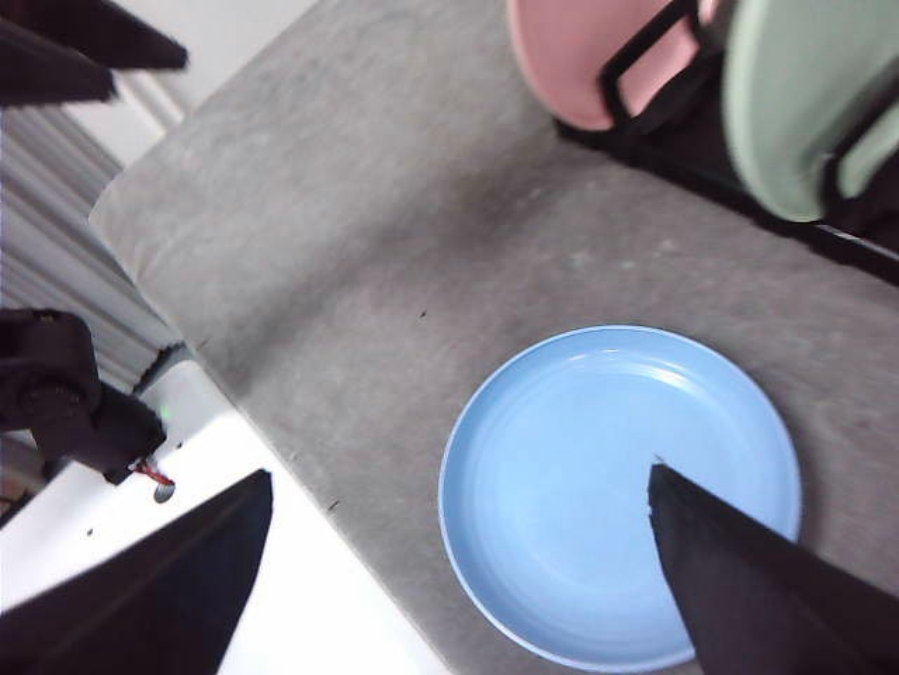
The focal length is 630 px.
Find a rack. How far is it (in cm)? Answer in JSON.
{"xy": [843, 232], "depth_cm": 39.0}
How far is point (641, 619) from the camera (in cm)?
33.1
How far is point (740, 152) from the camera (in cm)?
33.7
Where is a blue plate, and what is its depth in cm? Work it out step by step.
Pixel: (562, 492)
Edge pixels: (494, 626), (728, 360)
Size in the image = sqrt((728 - 494)^2 + (626 - 360)^2) = 354 px
Real size ≈ 20.0 cm
Depth = focal length * real size / size in the image = 630 * 20.0 / 354 = 35.6 cm
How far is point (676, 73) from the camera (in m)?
0.503
